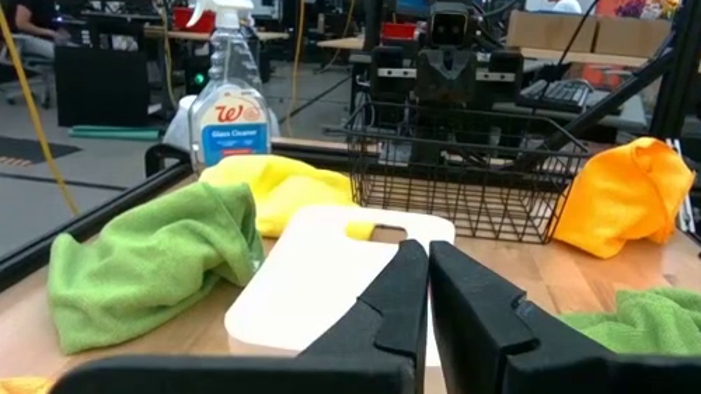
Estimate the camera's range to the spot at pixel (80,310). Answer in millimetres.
352 mm
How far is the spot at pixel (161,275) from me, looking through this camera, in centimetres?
36.6 cm
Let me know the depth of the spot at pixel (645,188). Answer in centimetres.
51.0 cm
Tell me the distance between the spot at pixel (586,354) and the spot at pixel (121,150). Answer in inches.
162.4 in
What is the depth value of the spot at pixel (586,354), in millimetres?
55 mm
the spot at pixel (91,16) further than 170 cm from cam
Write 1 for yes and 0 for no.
1
